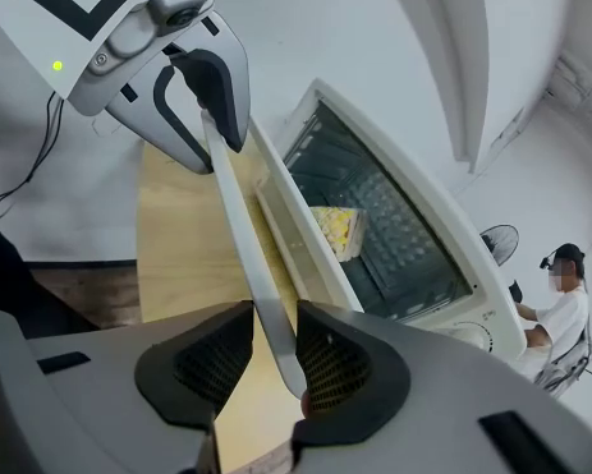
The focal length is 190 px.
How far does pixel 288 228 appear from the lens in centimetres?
35.3

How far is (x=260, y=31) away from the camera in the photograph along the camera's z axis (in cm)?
25.1

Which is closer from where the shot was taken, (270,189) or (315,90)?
(315,90)

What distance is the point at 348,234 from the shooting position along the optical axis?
29.5 centimetres

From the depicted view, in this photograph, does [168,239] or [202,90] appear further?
[168,239]

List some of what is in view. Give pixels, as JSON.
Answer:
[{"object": "wire rack", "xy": [393, 221]}, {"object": "control knob", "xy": [471, 336]}]

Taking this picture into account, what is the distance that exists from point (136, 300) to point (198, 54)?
1045mm

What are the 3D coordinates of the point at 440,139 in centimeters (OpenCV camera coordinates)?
(103.6, -63.4, 110.7)

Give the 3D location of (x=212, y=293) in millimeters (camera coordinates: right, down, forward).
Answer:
(-118, 84, 262)

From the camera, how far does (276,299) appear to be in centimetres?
12.2

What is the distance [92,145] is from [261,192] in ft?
1.46

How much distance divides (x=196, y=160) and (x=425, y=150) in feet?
4.82

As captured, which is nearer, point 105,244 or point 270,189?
point 270,189

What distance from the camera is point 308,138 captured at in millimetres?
320

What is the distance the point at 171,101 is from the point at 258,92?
206mm

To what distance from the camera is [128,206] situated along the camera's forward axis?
48.7 centimetres

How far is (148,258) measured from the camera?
0.744ft

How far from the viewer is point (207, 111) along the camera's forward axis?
0.482 feet
